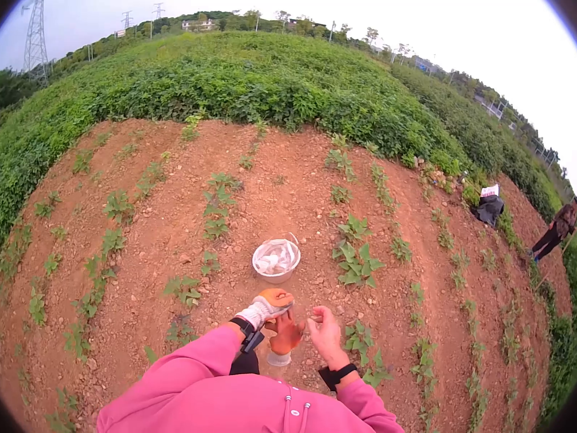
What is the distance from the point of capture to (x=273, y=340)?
1.789ft

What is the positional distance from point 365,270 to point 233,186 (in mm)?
1214

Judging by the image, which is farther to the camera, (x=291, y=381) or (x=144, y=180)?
(x=144, y=180)

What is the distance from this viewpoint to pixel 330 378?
0.396 metres

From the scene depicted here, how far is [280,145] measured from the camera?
2514 millimetres

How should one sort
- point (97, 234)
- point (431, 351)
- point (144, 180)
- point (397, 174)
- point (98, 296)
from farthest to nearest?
point (397, 174) → point (144, 180) → point (97, 234) → point (431, 351) → point (98, 296)

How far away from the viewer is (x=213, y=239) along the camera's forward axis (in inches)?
56.44

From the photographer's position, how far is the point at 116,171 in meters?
1.718

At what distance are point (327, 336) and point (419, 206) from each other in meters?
2.304

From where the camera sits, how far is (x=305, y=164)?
2.302 meters

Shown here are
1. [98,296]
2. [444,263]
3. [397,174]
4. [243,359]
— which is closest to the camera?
[243,359]

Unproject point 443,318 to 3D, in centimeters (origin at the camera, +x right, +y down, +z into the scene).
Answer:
(130.9, 85.9, 137.7)

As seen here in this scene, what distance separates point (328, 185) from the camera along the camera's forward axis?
2057 mm

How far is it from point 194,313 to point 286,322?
782 mm

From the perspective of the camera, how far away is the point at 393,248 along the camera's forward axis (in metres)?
1.605

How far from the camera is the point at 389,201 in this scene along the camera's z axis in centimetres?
202.2

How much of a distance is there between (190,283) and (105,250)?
28.64 inches

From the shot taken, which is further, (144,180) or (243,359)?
(144,180)

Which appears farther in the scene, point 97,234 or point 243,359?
point 97,234

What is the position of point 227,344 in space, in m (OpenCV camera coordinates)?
(-0.123, 0.263, 0.387)

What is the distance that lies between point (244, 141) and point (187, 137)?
637 mm

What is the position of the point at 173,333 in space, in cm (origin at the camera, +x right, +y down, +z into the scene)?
(-64.3, 66.6, 100.2)

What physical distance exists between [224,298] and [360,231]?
3.513 ft
